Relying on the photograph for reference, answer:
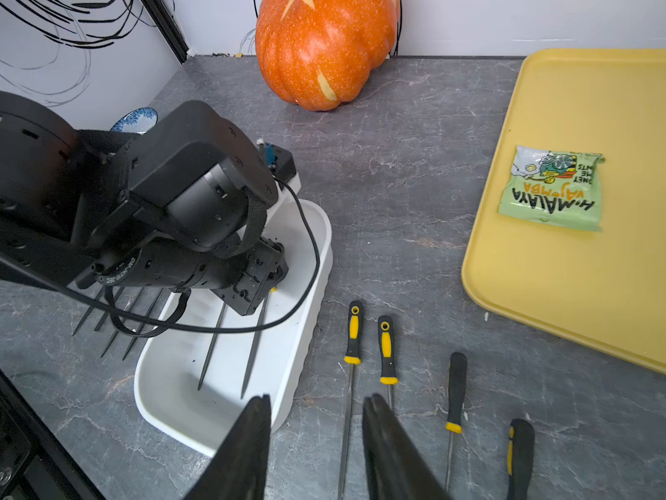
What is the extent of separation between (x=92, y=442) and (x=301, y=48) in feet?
1.75

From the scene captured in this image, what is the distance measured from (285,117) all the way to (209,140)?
0.41 m

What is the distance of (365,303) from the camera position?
32.2 cm

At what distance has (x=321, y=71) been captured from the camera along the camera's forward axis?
1.283 ft

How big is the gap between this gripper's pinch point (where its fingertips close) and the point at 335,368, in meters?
0.21

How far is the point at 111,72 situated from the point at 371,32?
0.62 m

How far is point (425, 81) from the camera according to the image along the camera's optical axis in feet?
1.53

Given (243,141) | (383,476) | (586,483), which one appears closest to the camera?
(383,476)

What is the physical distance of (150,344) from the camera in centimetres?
28.2

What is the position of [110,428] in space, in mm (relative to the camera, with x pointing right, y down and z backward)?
(-266, 199, -315)

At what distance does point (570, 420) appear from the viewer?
9.62 inches

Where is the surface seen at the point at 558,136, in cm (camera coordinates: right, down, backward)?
(27.5, -12.9, -36.0)

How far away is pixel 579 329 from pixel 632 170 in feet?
0.61

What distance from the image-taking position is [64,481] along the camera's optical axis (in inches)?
11.71

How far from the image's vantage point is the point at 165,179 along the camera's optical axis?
0.14m

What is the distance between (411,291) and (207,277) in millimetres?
213

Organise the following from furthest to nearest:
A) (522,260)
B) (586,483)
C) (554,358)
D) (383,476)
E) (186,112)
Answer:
(522,260)
(554,358)
(586,483)
(186,112)
(383,476)

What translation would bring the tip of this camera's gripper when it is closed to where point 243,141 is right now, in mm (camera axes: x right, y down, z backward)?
(-49, -111, -70)

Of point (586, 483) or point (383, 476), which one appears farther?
point (586, 483)

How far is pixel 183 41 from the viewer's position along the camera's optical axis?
718 mm

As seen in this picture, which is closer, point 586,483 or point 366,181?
point 586,483

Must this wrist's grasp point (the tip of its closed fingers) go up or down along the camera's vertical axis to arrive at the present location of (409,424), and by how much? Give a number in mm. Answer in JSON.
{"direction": "down", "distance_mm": 100}

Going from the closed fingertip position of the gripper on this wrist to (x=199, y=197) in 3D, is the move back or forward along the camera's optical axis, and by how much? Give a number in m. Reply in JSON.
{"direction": "forward", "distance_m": 0.058}

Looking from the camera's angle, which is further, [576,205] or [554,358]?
[576,205]

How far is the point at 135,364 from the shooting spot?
347 mm

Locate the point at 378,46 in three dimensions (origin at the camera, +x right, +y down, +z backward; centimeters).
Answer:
(6.2, -26.7, -39.6)

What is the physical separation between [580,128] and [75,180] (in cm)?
49.8
